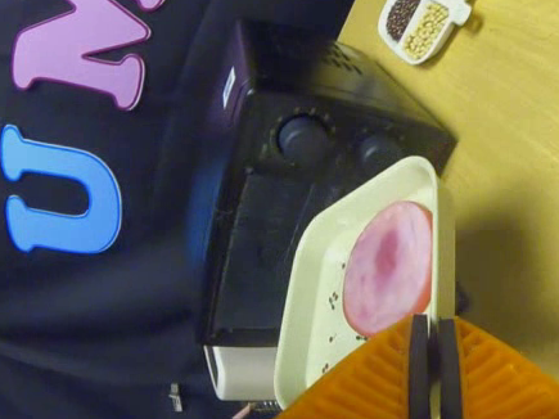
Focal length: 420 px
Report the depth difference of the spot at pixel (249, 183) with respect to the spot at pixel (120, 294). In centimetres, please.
-66.5 cm
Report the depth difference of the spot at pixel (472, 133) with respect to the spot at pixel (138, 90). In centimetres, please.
-44.6 cm
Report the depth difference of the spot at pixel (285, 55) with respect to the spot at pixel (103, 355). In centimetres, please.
-59.4 cm
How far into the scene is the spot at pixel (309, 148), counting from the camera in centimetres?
29.5 cm
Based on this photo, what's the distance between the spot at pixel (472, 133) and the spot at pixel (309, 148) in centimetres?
14.8 cm
